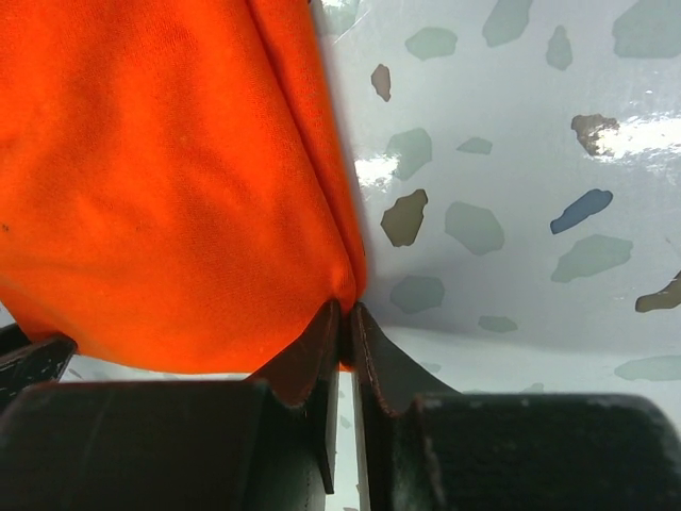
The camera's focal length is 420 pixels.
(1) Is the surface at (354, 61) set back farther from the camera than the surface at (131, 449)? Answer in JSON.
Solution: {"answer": true}
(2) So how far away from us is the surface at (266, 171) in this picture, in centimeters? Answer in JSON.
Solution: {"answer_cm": 11.8}
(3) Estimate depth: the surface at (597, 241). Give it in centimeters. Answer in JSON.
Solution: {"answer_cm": 10.9}
